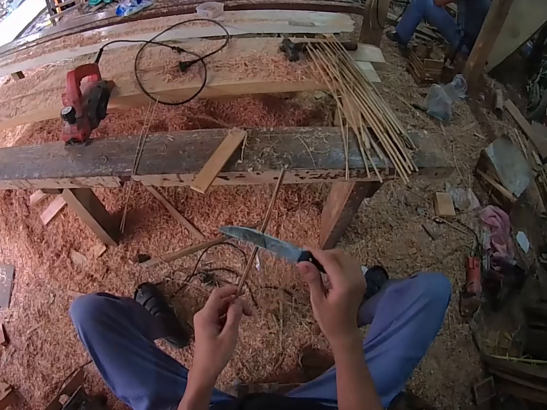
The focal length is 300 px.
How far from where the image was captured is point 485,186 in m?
1.32

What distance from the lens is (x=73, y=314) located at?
1.512ft

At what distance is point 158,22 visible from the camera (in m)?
0.94

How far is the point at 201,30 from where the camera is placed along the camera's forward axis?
94.6 centimetres

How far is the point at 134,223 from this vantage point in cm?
105.7

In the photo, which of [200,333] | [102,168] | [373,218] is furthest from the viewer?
[373,218]

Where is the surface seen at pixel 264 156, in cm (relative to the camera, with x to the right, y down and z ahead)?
(-2.0, -10.7, 65.4)

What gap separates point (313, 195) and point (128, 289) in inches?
31.24

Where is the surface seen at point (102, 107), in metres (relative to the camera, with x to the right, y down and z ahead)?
(-0.466, -0.264, 0.686)

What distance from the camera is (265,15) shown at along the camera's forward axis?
3.204 ft

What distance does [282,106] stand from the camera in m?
1.35

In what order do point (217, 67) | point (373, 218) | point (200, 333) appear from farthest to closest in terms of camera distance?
point (373, 218)
point (217, 67)
point (200, 333)

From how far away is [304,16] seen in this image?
3.268ft

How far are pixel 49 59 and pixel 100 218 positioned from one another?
733mm

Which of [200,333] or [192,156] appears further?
[192,156]

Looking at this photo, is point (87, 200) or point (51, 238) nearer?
point (87, 200)

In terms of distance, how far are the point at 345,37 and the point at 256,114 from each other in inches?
49.25

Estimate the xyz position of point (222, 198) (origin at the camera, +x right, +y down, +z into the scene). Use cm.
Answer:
(-18.9, -2.4, 109.6)

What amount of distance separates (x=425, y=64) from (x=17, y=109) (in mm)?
2340

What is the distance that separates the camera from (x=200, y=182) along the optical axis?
24.02 inches

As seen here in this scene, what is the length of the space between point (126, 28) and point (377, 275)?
137.8cm

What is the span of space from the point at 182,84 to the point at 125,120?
1.876 ft

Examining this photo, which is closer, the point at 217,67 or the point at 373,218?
the point at 217,67
